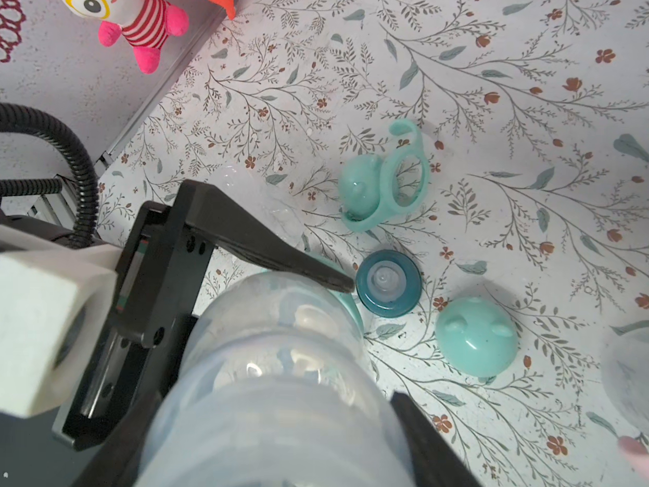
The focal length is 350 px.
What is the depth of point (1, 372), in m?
0.07
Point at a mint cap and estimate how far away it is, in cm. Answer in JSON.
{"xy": [476, 337], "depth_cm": 29.9}
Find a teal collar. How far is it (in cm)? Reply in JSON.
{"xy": [389, 283], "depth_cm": 36.4}
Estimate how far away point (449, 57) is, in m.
0.43
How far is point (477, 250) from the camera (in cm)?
36.3
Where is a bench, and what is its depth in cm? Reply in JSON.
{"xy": [536, 45], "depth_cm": 39.8}
